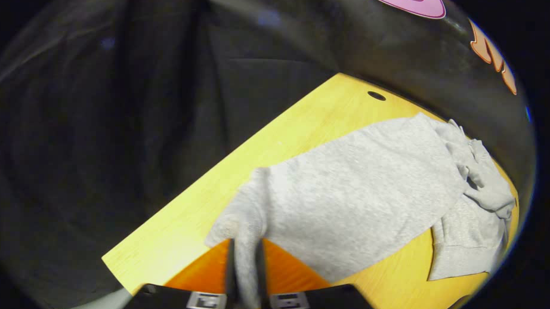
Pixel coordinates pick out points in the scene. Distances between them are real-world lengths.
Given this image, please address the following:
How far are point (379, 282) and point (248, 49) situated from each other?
671mm

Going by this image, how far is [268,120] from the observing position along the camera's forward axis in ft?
2.30

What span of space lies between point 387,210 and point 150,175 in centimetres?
58.1

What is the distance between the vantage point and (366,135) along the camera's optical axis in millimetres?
268

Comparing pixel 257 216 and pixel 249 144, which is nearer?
pixel 257 216

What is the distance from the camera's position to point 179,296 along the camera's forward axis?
0.175ft

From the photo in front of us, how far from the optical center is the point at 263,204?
16.3 centimetres

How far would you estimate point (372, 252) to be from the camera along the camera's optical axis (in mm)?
135

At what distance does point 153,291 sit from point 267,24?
64.9 centimetres

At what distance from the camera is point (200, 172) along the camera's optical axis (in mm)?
657

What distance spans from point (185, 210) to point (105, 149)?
1.168ft

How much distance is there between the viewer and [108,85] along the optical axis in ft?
0.85

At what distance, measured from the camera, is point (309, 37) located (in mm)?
468

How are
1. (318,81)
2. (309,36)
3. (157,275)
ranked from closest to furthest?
(157,275)
(309,36)
(318,81)

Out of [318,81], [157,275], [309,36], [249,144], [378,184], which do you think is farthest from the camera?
[318,81]

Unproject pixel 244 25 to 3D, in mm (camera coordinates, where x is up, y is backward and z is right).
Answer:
(445, -451, -72)

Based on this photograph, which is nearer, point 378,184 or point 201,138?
point 378,184

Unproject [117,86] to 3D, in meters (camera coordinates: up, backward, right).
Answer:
(0.177, -0.286, -0.333)

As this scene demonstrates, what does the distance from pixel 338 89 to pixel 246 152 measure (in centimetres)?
34.9

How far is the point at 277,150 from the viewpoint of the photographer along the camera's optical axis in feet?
0.79

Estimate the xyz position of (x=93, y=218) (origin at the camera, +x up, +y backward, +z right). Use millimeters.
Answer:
(-196, -310, -484)

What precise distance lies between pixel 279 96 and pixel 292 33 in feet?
0.83
